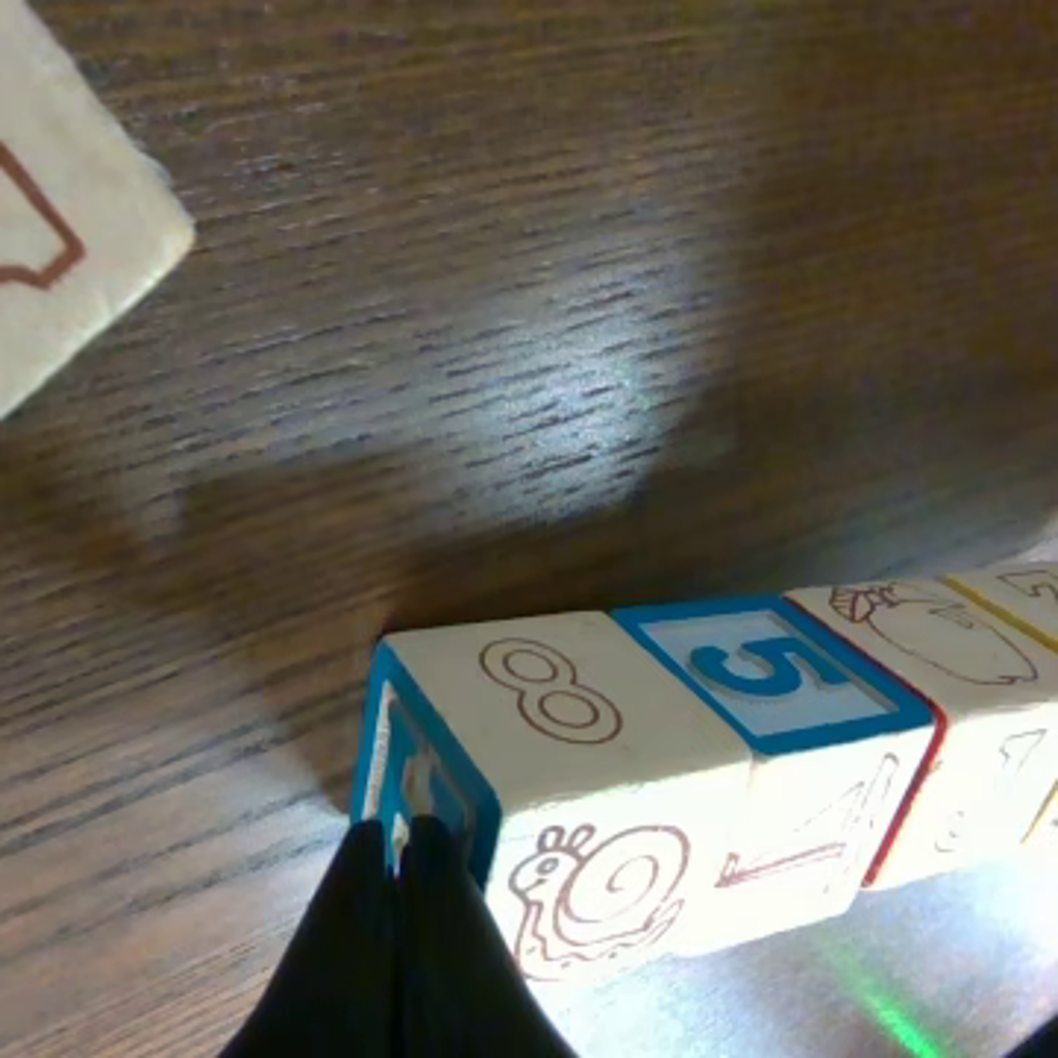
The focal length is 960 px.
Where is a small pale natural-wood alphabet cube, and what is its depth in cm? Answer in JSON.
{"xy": [1009, 695], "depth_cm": 11.8}
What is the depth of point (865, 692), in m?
0.11
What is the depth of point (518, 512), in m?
0.11
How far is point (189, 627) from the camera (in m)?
0.10
